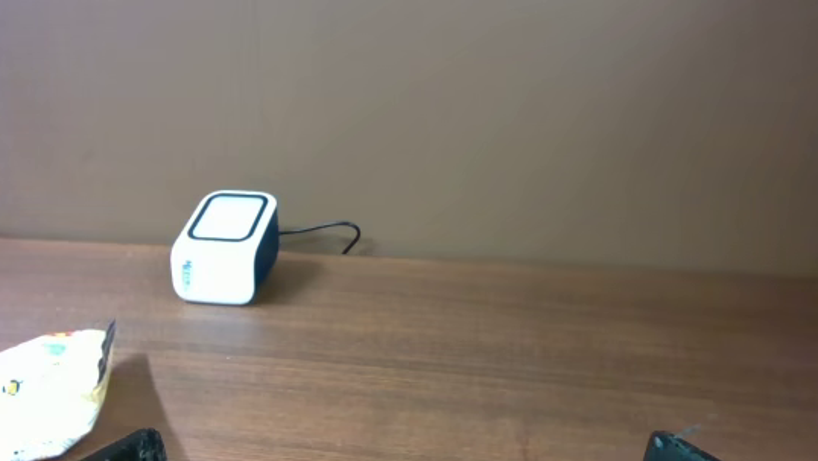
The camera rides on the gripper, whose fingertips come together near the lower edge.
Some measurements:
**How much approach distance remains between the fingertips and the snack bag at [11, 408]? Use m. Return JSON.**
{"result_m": 0.172}

